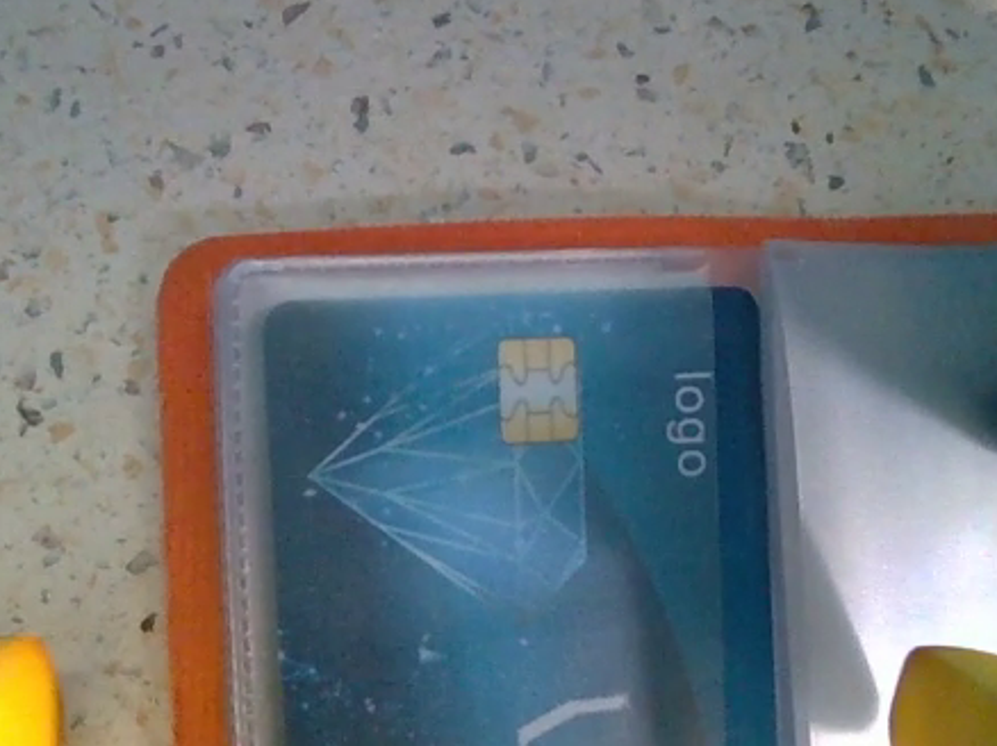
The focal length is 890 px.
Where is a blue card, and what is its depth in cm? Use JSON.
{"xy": [522, 499], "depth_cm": 10.6}
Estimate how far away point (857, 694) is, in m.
0.109
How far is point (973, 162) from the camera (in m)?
0.116
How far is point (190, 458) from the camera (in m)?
0.103
